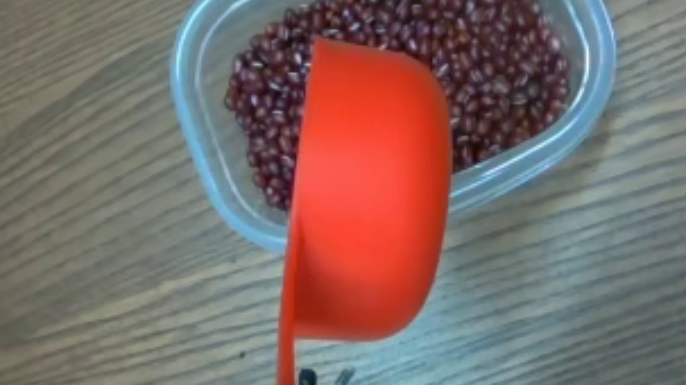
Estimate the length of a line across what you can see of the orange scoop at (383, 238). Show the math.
Actual size ≈ 2.6 cm
Edge pixels: (291, 227), (439, 246)
Size in pixels = sqrt((439 - 291)^2 + (246 - 227)^2) = 149 px
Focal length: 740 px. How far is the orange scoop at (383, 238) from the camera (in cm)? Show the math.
Distance from the camera = focal length * actual size / size in pixels = 740 * 2.6 / 149 = 12.9 cm
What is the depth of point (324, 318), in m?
0.13
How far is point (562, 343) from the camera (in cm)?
31.2
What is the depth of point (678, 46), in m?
0.31
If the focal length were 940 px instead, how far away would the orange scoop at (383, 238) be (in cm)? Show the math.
Distance from the camera = focal length * actual size / size in pixels = 940 * 2.6 / 149 = 16.4 cm
